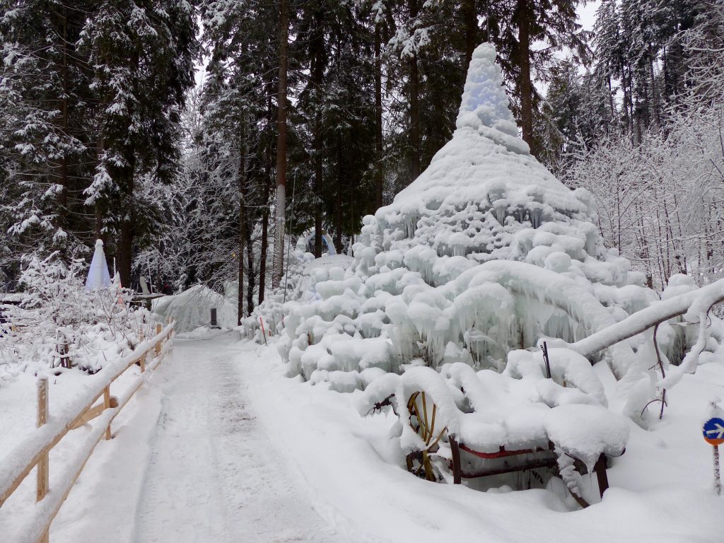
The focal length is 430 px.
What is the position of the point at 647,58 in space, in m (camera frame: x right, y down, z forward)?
(19.44, -14.49, 29.23)

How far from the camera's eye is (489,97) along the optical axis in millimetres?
8102

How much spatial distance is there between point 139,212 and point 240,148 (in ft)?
18.6

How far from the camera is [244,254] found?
76.3ft

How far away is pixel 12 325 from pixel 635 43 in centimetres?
3714

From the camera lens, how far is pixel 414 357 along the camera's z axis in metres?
5.65

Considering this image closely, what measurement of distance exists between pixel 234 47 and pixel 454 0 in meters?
8.51

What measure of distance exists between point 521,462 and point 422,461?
2.75 ft

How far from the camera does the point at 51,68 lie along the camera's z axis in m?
15.3

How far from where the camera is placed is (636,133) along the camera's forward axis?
2942cm

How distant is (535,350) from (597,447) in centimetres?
240

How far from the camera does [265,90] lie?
17.7 m

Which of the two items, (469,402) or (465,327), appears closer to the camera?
(469,402)

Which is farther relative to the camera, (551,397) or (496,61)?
(496,61)

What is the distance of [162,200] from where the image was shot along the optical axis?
21.1 m

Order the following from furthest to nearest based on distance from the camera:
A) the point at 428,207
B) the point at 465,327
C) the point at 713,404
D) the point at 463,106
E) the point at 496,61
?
the point at 496,61
the point at 463,106
the point at 428,207
the point at 465,327
the point at 713,404

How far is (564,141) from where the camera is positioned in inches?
538

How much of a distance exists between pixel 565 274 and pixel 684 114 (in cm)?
1352

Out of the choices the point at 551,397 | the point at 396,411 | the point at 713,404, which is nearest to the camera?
the point at 713,404

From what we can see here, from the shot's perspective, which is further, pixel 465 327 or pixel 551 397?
pixel 465 327

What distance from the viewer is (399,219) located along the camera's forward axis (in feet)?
23.7

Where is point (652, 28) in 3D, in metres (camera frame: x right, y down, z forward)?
(18.81, -15.74, 27.88)

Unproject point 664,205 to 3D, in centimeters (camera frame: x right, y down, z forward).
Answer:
(836, -182, 1186)
